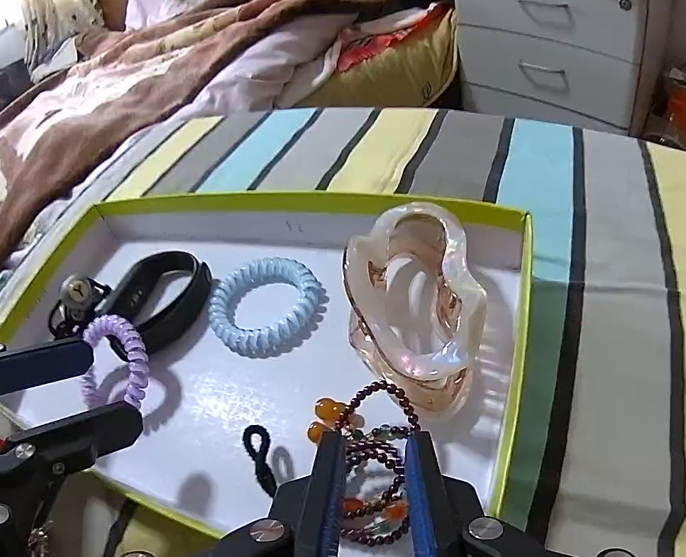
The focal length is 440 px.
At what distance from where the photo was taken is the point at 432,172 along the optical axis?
0.265 m

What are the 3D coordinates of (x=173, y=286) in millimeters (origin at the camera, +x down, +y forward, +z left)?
(2, 236, 96)

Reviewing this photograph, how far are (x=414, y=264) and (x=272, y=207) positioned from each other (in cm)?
8.0

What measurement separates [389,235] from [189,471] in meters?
0.128

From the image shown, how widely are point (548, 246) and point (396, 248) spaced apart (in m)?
0.084

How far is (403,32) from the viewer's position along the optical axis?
80.9 cm

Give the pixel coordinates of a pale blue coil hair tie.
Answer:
(267, 306)

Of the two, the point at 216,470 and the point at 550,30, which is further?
the point at 550,30

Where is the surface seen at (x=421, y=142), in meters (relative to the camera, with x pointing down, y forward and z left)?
(-0.096, 0.293, -0.053)

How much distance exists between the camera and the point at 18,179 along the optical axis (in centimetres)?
58.2

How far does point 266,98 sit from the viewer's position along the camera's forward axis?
642mm

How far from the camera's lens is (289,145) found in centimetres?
32.7

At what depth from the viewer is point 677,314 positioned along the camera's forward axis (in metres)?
0.161

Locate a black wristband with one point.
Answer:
(169, 294)

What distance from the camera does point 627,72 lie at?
0.600m

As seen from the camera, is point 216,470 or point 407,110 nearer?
point 216,470

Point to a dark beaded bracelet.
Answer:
(375, 429)

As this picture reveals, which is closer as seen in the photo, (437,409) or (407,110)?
(437,409)

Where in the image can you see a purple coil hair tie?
(120, 358)

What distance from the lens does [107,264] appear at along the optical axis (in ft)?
0.895

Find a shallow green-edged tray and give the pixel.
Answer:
(521, 316)

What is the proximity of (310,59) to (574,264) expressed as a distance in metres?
0.696
